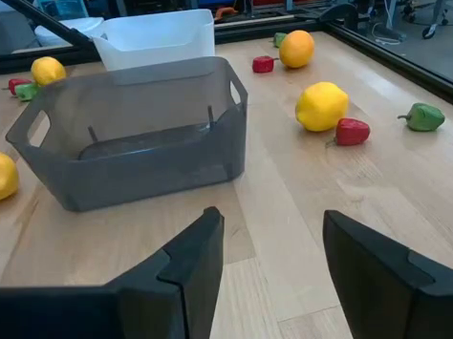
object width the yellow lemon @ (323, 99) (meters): 0.057
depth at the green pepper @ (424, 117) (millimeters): 339
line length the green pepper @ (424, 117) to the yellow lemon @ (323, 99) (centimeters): 11.6
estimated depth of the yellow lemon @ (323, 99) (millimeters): 334
